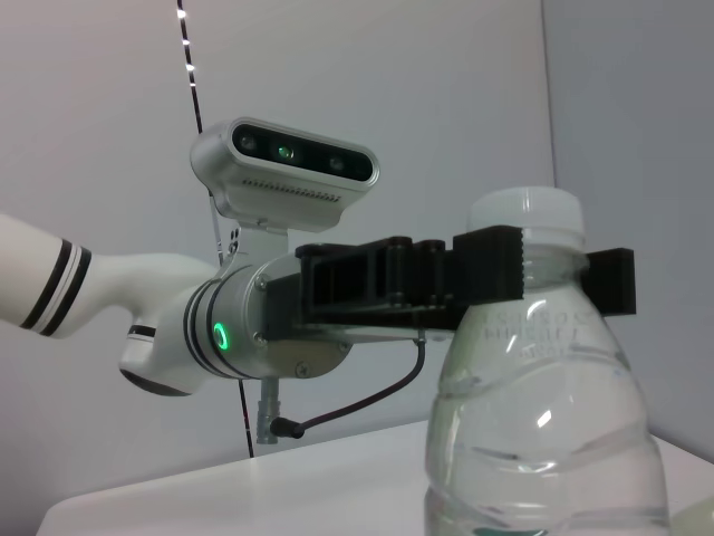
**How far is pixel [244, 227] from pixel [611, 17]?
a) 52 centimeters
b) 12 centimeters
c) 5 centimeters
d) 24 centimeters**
a) 52 centimeters

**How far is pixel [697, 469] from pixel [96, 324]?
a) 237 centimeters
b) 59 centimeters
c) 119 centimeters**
b) 59 centimeters

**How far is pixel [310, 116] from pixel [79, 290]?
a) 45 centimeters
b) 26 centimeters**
a) 45 centimeters

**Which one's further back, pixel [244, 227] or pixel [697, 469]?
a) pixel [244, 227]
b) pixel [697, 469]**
b) pixel [697, 469]

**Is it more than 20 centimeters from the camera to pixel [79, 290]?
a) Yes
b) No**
a) Yes

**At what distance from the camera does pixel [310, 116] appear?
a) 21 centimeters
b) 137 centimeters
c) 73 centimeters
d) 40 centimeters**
c) 73 centimeters

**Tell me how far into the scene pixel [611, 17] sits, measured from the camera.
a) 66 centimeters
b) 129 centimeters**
a) 66 centimeters

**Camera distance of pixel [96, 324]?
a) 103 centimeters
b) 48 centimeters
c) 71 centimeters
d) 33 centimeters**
c) 71 centimeters

